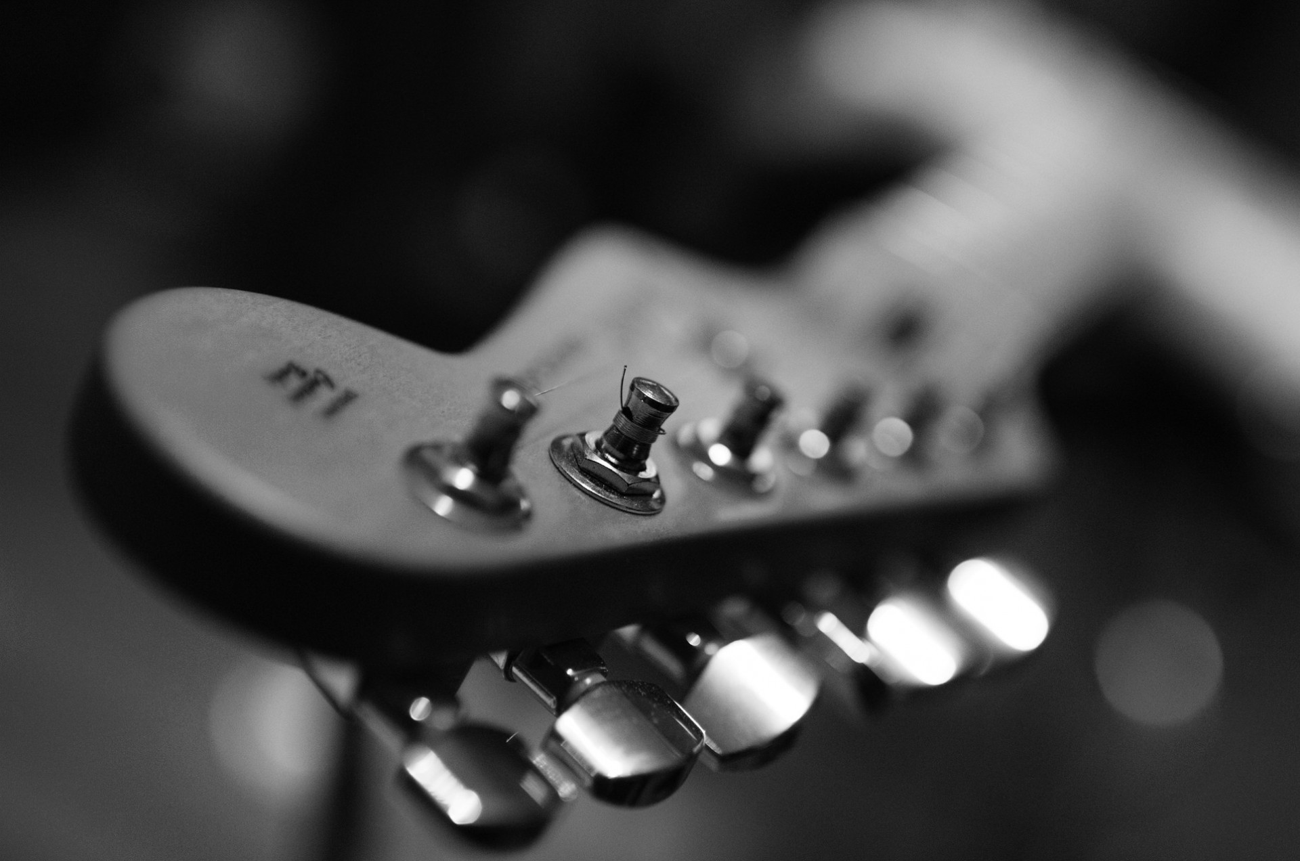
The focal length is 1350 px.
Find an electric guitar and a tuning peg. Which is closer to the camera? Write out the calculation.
Electric guitar: pixel (581, 509), depth ≈ 15.8 cm
Tuning peg: pixel (453, 755), depth ≈ 13.8 cm
Compare the depths: 13.8 < 15.8
Closer: tuning peg
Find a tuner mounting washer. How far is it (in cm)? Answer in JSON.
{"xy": [614, 479], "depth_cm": 16.3}
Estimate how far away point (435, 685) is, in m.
0.145
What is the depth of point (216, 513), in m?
0.129
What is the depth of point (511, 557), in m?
0.146
